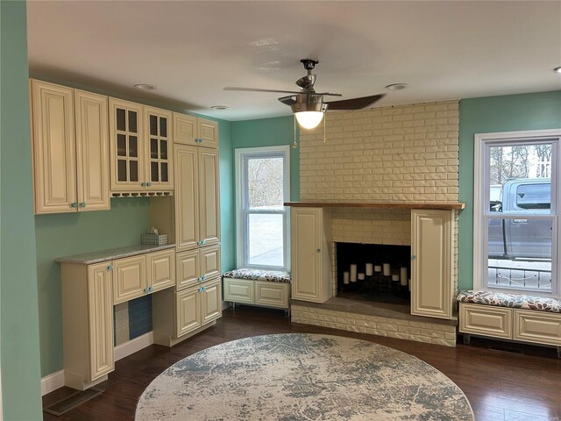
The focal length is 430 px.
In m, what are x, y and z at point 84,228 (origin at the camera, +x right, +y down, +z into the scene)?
(-1.74, 0.16, 3.77)

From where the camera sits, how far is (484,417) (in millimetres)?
3020

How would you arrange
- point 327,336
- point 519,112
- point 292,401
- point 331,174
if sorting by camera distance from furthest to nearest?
point 331,174 > point 519,112 > point 327,336 > point 292,401

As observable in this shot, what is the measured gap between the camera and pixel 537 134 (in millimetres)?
4258

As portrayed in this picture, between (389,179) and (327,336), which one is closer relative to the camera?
(327,336)

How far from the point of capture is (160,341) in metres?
4.50

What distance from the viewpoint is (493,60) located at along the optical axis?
3150 mm

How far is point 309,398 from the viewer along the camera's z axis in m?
2.05

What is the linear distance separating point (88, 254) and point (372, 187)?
3081mm

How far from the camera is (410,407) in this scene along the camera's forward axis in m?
1.96

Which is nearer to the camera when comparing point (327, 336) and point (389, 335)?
point (327, 336)

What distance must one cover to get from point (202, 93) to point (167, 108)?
33.9 inches

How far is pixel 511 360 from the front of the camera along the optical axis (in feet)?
13.1

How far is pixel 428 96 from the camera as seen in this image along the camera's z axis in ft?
14.2

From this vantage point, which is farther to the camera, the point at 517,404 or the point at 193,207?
the point at 193,207

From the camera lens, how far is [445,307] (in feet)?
14.4

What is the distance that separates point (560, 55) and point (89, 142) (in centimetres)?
360

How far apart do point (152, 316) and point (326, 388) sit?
287 cm

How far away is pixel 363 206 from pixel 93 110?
2.84 metres

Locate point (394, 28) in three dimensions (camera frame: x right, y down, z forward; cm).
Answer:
(67, -106, 248)

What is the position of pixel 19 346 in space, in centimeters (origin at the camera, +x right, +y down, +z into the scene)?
(-62, 32, 101)

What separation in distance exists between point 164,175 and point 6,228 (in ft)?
10.8

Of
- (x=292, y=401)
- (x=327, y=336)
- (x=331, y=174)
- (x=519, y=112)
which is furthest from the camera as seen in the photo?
(x=331, y=174)
